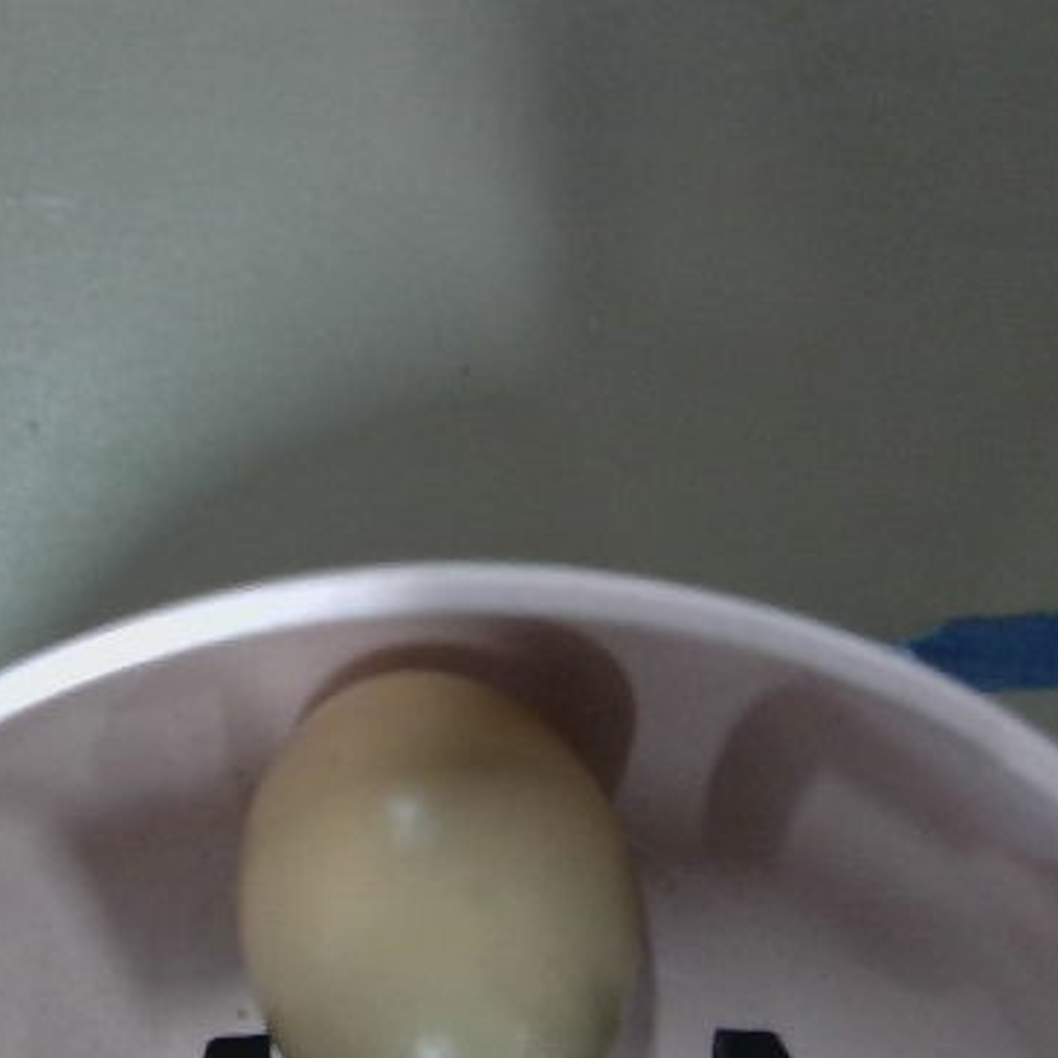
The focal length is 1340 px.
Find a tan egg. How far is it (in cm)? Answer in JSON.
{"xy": [436, 908], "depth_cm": 14.0}
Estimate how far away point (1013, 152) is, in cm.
15.6
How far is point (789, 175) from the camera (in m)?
0.16
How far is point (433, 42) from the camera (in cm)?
15.2
